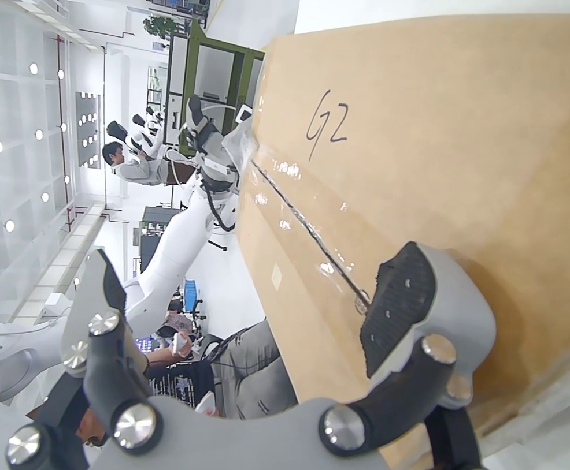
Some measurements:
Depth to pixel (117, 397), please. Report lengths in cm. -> 6.0cm, roughly.
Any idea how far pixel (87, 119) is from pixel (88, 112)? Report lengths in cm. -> 15.5cm
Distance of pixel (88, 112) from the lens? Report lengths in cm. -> Depth: 564.2cm.
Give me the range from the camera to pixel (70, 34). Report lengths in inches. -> Its depth is about 203.8in.
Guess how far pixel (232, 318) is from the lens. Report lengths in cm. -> 304.1cm, roughly.
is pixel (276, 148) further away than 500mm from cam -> No
